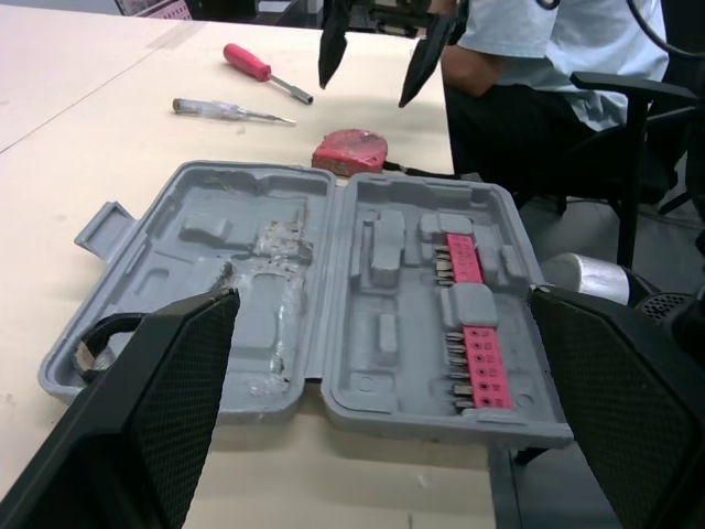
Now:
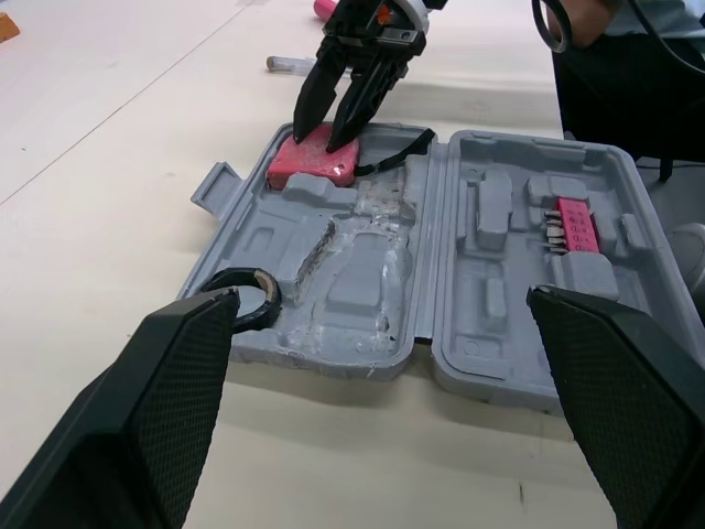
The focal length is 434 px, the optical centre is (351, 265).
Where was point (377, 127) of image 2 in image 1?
[278, 168]
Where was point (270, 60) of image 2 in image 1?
[176, 102]
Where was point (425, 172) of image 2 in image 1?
[323, 213]
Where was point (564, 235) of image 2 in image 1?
[452, 268]
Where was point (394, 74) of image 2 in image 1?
moved
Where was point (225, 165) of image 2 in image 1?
[116, 205]
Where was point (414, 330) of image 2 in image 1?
[305, 370]
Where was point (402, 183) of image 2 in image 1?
[302, 223]
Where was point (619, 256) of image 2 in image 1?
[501, 284]
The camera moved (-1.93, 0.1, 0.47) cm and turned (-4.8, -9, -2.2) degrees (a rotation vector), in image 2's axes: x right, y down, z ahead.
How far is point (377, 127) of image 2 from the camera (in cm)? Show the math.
In image 1: (278, 168)
Lens distortion: small
Corrected for the turn = (278, 168) rotated by (4.8, 9, 2.2) degrees = (351, 129)
Shift in x = 351 - 377 = -26 px
Pixels from centre = 351 - 351 = 0 px
Depth = (focal length × move right - pixels from centre × move ahead) / shift = (434 × (-1.93) - 0 × 0.47) / (-26) = (-837.62 - 0) / (-26) = -837.62 / (-26) = 32.2 cm
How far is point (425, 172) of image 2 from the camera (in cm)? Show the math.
In image 1: (323, 213)
Lens distortion: small
Corrected for the turn = (323, 213) rotated by (4.8, 9, 2.2) degrees = (394, 176)
Shift in x = 394 - 425 = -31 px
Pixels from centre = 394 - 351 = 43 px
Depth = (focal length × move right - pixels from centre × move ahead) / shift = (434 × (-1.93) - 43 × 0.47) / (-31) = (-837.62 - 20.21) / (-31) = -857.83 / (-31) = 27.7 cm
